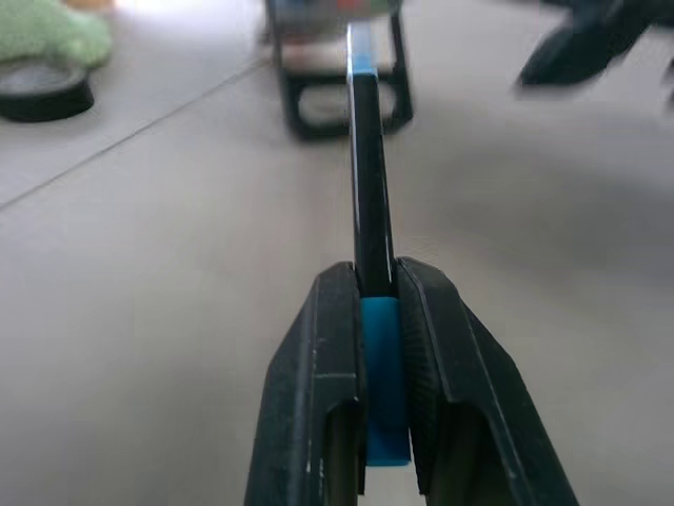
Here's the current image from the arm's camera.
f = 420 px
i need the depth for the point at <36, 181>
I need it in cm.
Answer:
around 19.1 cm
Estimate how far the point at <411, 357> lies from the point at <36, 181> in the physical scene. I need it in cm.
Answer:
around 20.1 cm
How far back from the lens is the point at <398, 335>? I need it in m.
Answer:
around 0.079 m
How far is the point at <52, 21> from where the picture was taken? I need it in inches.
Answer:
around 9.7 in
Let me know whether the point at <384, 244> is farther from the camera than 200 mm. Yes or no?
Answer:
no
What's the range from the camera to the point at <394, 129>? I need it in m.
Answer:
around 0.247 m
